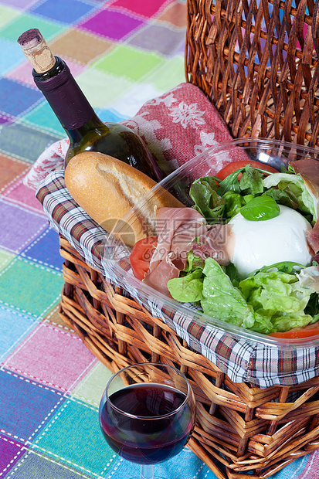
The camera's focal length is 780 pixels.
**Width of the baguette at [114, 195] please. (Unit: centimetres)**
6.9 centimetres

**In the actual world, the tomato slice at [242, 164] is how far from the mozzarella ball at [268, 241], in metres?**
0.130 metres

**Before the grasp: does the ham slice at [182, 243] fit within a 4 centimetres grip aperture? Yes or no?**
no

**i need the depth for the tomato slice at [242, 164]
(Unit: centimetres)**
86.0 centimetres

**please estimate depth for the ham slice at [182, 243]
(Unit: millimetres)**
766 millimetres

